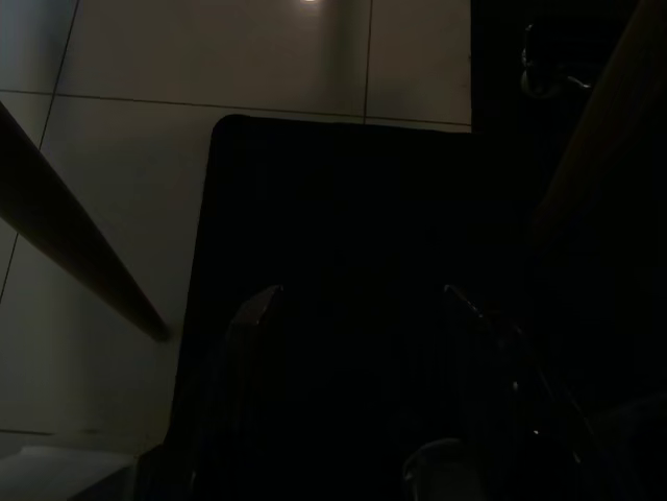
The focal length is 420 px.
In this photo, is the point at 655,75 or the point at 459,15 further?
the point at 459,15

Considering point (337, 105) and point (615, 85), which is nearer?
point (615, 85)

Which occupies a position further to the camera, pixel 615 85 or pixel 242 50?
pixel 242 50

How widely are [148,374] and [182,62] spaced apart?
62.7 centimetres

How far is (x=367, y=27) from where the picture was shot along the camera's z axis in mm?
880

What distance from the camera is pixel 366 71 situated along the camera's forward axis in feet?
2.804

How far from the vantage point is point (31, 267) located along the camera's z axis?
2.483ft

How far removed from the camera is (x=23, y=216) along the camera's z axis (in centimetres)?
31.7

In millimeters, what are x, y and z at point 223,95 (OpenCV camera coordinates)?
(-224, -317, 844)

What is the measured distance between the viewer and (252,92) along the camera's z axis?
845 millimetres

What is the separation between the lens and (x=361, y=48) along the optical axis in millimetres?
868

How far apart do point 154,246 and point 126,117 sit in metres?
0.285

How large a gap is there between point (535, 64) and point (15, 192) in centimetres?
86.5

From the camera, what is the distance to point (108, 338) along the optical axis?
0.726 metres

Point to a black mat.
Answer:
(334, 271)

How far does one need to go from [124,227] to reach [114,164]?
13.4cm

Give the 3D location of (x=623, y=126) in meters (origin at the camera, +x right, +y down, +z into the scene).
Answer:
(0.314, -0.134, 0.443)

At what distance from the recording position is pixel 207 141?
2.687 feet
